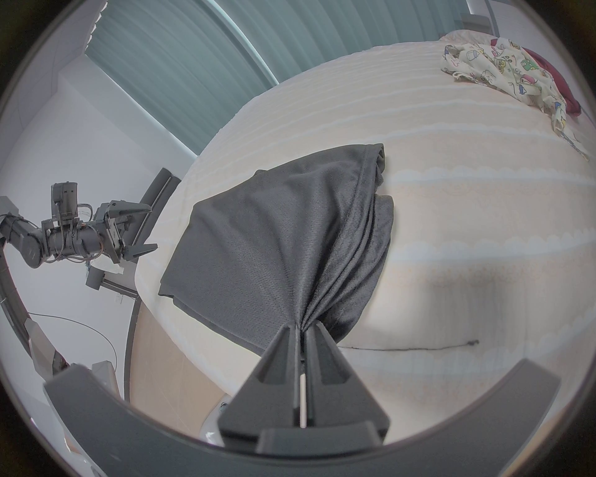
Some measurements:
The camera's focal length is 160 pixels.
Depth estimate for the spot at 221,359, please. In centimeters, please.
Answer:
The depth is 13.5 cm.
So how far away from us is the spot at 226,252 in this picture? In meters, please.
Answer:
The spot at 226,252 sits about 0.167 m away.
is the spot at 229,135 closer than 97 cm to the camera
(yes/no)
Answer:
Yes
